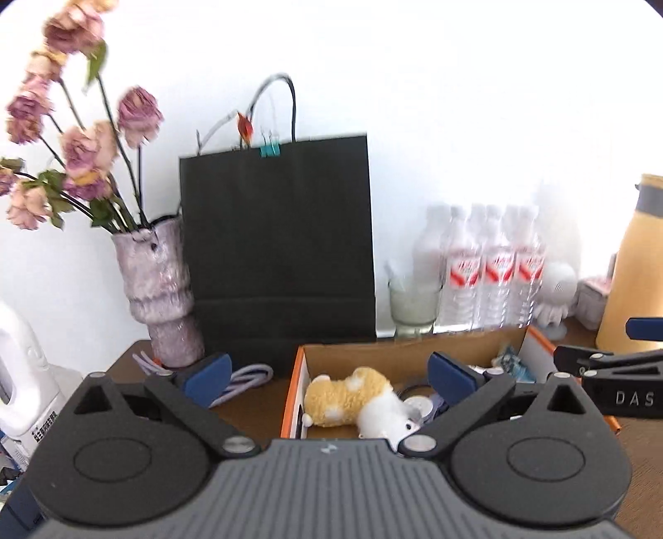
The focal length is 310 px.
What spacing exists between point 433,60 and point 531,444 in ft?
1.646

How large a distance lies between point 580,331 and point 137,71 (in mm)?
948

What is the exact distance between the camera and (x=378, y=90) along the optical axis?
0.395 metres

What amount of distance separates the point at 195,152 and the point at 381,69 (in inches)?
12.41

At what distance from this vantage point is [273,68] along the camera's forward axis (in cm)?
38.6

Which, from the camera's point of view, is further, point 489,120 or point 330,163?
point 489,120

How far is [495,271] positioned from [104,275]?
72.9 cm

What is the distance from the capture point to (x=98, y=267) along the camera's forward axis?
0.513m

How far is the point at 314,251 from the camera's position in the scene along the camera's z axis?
37.4 cm

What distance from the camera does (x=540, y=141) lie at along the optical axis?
39.9 centimetres

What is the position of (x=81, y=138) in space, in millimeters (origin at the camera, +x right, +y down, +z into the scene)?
(-278, -156, 234)

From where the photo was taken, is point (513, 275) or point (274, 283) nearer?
point (274, 283)

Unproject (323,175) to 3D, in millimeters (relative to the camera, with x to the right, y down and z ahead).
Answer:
(-8, -119, 346)

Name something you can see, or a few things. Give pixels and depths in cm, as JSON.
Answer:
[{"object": "cardboard box", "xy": [296, 398], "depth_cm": 30.4}]

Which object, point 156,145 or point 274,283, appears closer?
point 274,283

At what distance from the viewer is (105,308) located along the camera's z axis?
0.547 metres

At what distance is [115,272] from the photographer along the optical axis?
1.690 feet

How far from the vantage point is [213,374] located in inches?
4.50
